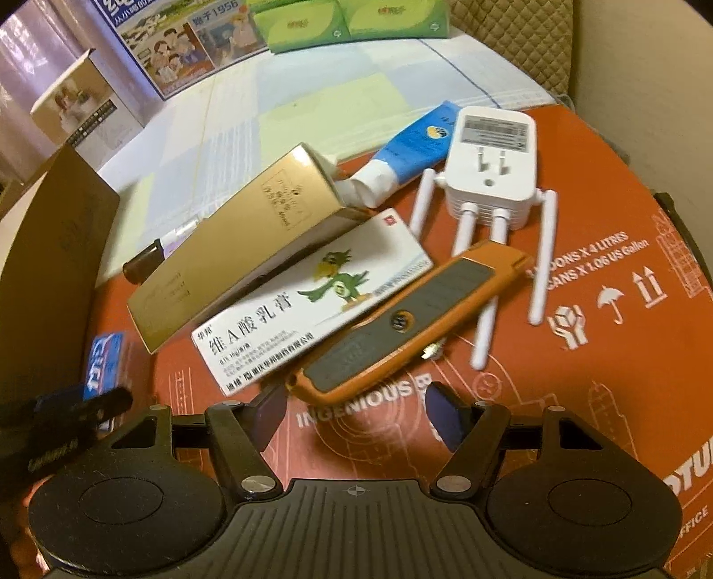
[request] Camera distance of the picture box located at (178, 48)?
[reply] 14.0 in
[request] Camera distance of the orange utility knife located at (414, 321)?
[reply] 6.4 in
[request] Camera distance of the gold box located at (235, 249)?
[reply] 5.6 in
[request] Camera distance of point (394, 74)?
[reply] 11.7 in
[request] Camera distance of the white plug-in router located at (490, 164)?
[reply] 7.1 in
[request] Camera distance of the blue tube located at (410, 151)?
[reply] 8.8 in
